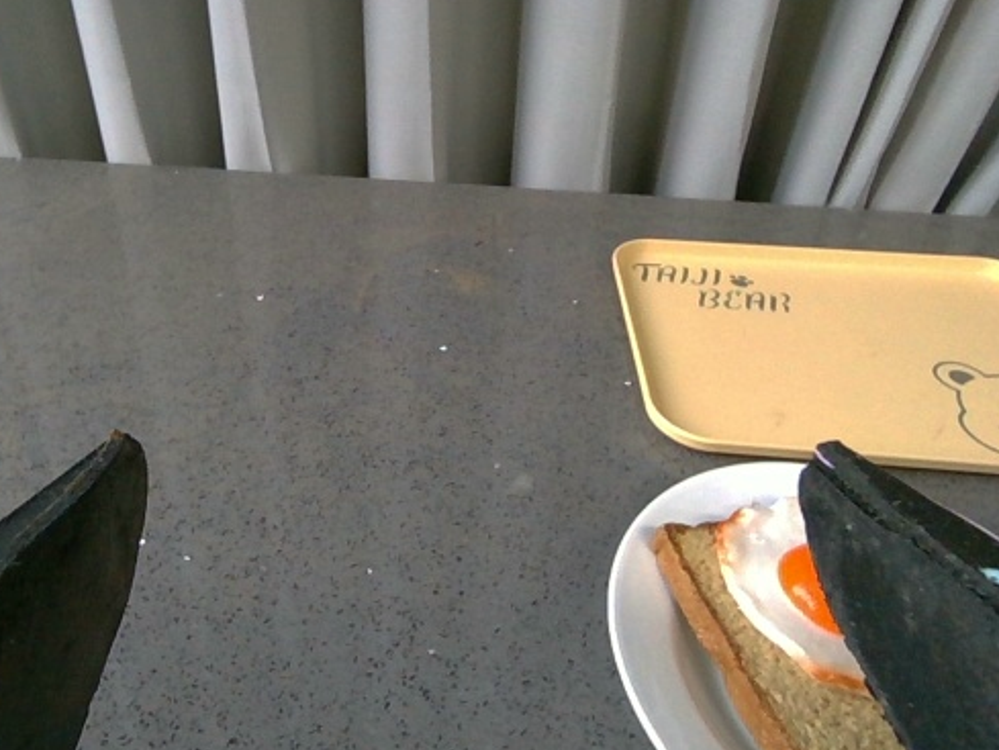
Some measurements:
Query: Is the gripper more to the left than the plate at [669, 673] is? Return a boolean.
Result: true
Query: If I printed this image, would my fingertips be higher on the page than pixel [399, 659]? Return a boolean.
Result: true
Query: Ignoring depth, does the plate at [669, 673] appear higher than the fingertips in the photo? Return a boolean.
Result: false
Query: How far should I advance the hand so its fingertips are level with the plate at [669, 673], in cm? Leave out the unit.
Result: 11.8
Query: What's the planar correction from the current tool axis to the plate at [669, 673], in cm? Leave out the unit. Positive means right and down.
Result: (9.7, 21.3)
